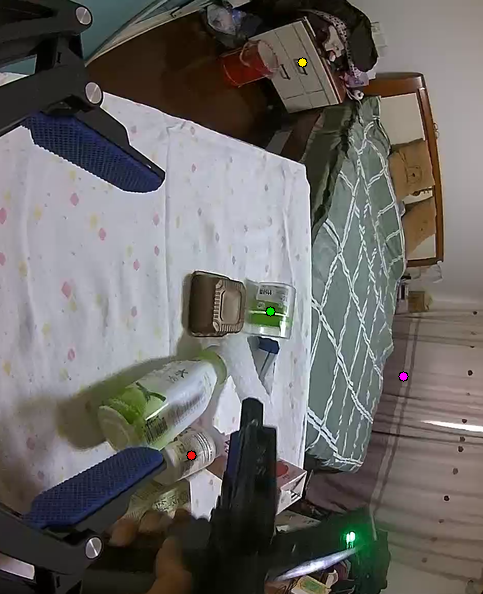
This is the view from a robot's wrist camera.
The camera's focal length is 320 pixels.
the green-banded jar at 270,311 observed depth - 0.41 m
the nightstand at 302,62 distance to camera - 1.41 m
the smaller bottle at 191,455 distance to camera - 0.27 m
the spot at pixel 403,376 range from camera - 2.90 m
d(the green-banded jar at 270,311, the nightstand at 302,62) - 1.71 m
